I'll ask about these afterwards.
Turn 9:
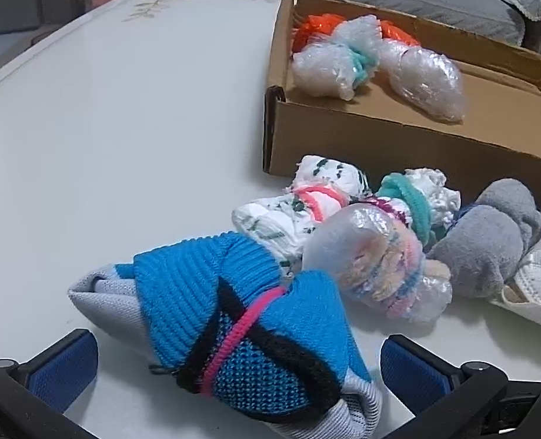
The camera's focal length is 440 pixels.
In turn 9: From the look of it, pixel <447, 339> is 17.8 cm from the camera.
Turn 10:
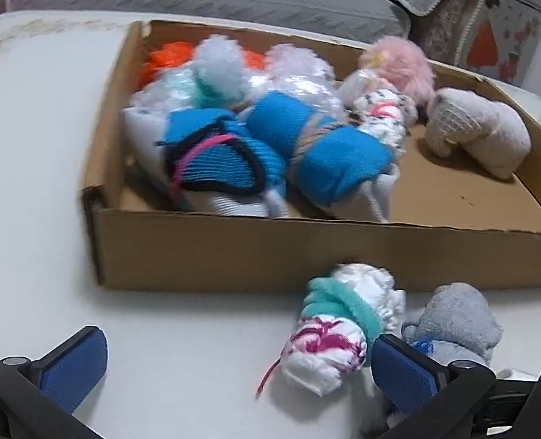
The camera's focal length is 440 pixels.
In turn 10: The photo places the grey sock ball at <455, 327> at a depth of 15.2 cm.
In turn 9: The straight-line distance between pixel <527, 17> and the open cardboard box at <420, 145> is 123.1 cm.
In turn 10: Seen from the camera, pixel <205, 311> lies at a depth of 18.3 cm.
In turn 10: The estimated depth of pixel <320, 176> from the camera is 21.8 cm.
